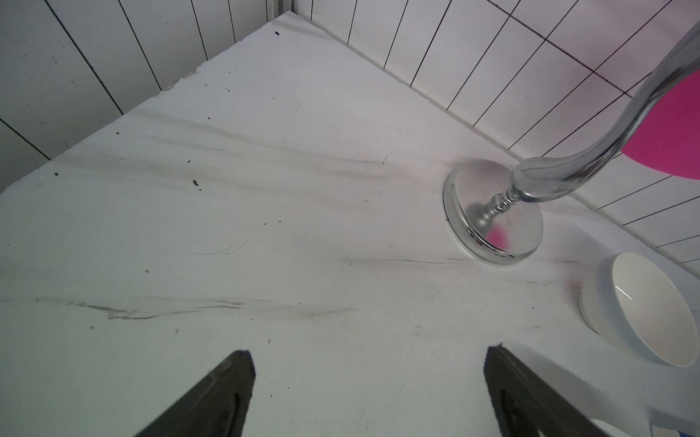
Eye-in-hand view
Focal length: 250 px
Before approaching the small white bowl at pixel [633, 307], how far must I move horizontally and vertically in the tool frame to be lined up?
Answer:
The gripper should go 0.366 meters to the right and 0.157 meters down.
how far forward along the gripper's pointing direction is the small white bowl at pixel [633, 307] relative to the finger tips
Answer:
About 0.178 meters, forward only.
